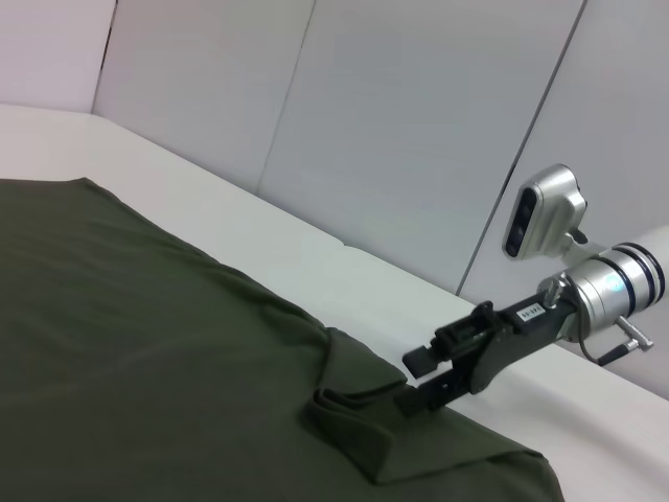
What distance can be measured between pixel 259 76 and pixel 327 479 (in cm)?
73.6

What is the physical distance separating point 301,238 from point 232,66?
328mm

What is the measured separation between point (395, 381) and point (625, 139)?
45.3 centimetres

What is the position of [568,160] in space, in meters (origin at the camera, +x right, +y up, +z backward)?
(0.303, 0.119, -0.811)

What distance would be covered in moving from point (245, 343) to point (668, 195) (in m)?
0.55

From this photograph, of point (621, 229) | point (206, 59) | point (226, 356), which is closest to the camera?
point (226, 356)

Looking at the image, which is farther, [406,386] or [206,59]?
[206,59]

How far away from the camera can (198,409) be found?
0.44 m

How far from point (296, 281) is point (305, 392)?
0.24 meters

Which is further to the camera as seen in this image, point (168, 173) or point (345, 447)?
point (168, 173)

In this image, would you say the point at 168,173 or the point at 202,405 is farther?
the point at 168,173

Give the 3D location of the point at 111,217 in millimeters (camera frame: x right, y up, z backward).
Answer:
(-243, 42, -719)

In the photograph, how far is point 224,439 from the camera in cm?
41.6

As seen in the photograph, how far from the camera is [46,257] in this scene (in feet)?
1.88

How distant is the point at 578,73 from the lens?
0.79 m

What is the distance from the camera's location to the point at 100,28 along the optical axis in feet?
3.56

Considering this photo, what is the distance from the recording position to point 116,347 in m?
0.47

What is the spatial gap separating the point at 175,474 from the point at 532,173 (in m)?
0.62

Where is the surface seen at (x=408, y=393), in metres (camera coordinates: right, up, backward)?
(0.065, -0.112, -0.513)

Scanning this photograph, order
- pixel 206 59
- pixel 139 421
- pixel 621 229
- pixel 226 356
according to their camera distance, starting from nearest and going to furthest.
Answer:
1. pixel 139 421
2. pixel 226 356
3. pixel 621 229
4. pixel 206 59

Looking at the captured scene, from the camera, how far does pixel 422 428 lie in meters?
0.50

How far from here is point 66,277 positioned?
552mm

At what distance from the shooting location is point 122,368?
17.86 inches
